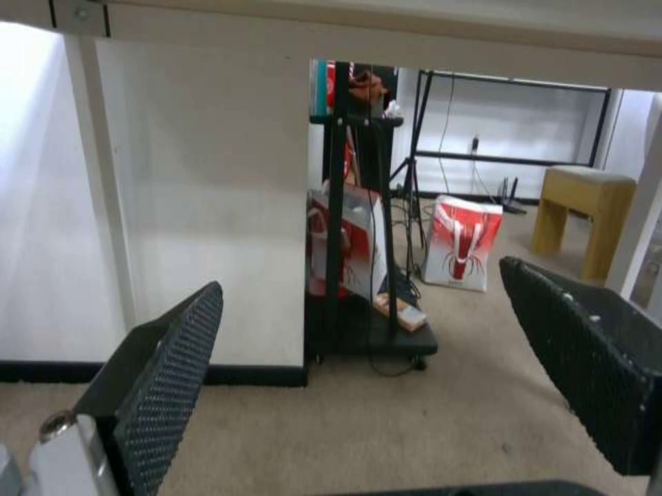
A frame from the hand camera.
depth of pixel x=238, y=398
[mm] The depth is 903 millimeters.
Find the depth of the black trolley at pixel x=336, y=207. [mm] I'd say 949 millimeters.
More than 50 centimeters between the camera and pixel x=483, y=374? yes
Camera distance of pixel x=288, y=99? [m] That's 0.755 meters.
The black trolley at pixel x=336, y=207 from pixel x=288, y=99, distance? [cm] Roughly 27.6 centimeters.
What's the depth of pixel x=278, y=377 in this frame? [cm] I'd estimate 94.1 centimeters.
